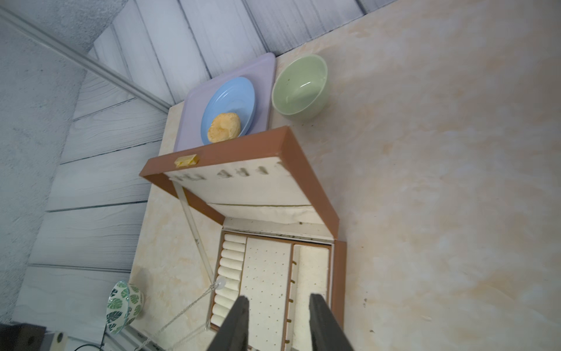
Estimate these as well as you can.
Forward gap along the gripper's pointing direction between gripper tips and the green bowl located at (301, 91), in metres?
about 0.384 m

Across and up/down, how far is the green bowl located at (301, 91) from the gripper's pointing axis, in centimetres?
right: 4.5 cm, up: 6.7 cm

